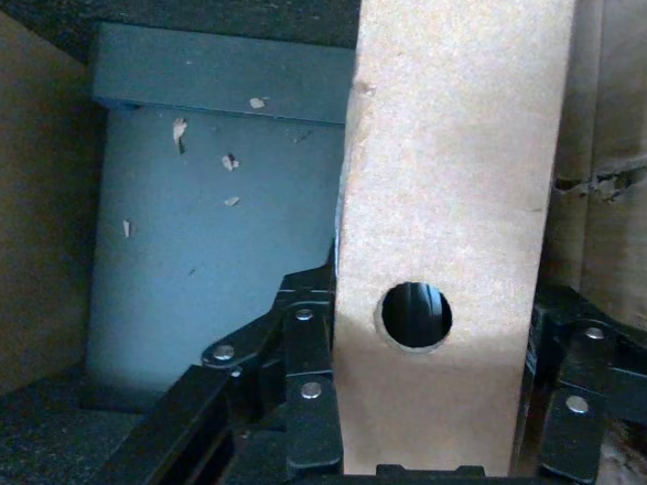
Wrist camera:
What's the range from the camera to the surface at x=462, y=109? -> roughly 11.6 centimeters
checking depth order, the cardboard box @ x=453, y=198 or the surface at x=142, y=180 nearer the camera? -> the cardboard box @ x=453, y=198
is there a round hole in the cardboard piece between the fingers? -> Yes, there's one.
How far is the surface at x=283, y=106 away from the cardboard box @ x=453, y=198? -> roughly 14.7 centimeters
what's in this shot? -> A black gripper has its fingers on either side of a tan cardboard piece with a round hole, next to a blue-grey box-like object with small pale scraps on it.
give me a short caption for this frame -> Black gripper fingers around a tan cardboard piece beside a blue-grey box.
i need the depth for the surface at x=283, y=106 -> roughly 24.4 centimeters
